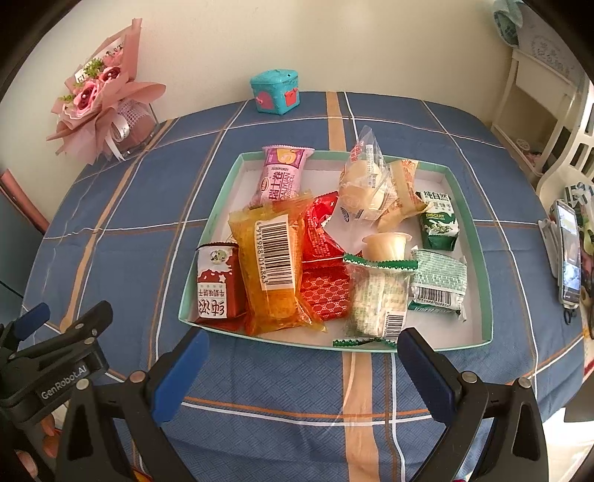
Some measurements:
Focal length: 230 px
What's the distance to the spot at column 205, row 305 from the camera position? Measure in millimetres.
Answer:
Somewhere near 190 mm.
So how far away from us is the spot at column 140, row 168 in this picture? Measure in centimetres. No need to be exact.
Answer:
Approximately 37 cm.
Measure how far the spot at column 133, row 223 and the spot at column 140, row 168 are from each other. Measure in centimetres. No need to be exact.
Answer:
roughly 17 cm
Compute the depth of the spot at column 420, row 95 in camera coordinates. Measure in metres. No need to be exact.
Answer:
Around 0.41 m.
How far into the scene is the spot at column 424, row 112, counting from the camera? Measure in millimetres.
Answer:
Approximately 380 mm.
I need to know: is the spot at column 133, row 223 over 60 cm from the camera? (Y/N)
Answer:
N
